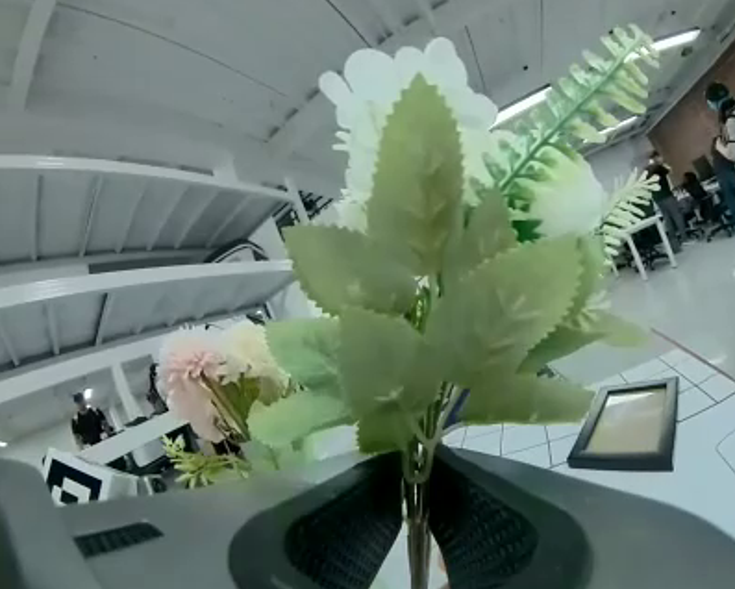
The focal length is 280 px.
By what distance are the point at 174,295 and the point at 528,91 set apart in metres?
3.964

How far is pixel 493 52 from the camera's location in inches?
77.61

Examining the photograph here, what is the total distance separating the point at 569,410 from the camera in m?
0.083

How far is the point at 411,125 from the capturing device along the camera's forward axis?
80 mm

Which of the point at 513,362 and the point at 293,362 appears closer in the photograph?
the point at 513,362

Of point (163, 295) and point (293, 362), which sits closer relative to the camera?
point (293, 362)

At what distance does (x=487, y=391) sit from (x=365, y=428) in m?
0.044

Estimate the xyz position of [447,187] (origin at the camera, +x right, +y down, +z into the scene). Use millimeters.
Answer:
(24, -34, 82)

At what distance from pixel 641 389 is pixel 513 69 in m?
3.381

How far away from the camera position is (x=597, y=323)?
3.36 inches

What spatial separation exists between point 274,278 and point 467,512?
4.588 ft

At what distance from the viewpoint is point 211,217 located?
4.540ft

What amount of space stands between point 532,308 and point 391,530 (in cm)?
9.9

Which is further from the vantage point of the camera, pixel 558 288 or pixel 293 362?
pixel 293 362

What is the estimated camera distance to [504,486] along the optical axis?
0.205 feet

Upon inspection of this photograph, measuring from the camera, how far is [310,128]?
7.083 feet

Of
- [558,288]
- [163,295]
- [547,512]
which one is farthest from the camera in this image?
[163,295]

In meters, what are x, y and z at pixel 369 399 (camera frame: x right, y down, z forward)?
(0.000, 0.034, 0.088)

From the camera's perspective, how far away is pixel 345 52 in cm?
171.3

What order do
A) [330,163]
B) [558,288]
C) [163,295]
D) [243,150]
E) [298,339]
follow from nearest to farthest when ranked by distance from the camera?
1. [558,288]
2. [298,339]
3. [163,295]
4. [243,150]
5. [330,163]

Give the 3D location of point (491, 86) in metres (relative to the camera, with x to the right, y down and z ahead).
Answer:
(1.252, -2.298, 2.461)

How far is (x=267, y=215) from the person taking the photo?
1.625m

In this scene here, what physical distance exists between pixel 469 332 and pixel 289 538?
0.073 m
